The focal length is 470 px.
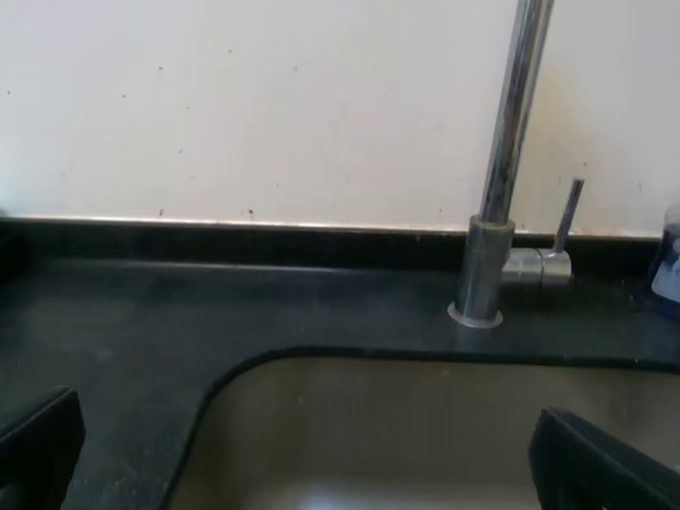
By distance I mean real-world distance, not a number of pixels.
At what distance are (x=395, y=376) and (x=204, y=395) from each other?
14.6cm

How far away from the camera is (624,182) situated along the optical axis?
49.4cm

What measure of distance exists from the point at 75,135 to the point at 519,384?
485 mm

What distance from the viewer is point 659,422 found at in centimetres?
34.4

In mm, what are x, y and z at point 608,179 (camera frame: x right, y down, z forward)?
(273, -77, 493)

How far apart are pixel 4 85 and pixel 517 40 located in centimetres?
48.1

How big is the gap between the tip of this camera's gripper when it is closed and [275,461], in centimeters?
23.2

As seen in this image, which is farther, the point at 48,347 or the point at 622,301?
the point at 622,301

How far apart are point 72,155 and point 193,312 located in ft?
0.742

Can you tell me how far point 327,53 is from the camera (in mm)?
440

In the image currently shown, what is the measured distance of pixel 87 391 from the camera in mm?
328

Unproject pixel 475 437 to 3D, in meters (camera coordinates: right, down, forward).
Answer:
(0.093, 0.126, 0.326)

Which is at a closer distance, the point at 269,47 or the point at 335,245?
the point at 269,47

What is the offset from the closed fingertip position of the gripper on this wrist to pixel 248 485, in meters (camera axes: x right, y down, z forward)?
(-0.051, 0.110, 0.191)

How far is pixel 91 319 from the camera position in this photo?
41.1 cm

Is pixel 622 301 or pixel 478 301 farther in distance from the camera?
pixel 622 301

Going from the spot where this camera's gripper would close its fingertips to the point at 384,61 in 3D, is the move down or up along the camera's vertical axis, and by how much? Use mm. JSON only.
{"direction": "up", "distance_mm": 218}

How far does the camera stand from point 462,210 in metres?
0.506

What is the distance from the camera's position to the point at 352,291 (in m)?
0.468

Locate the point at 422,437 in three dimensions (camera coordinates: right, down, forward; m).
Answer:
(0.057, 0.126, 0.324)

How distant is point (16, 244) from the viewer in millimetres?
481

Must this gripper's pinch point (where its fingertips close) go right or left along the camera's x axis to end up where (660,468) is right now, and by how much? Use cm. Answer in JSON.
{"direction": "right", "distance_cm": 5.6}

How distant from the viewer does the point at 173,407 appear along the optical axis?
0.318 m

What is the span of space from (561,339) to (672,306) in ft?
0.427

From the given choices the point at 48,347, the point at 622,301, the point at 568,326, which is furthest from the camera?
the point at 622,301

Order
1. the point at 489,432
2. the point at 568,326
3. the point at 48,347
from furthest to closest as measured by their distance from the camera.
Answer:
the point at 568,326
the point at 48,347
the point at 489,432

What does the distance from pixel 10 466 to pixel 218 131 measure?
437 millimetres
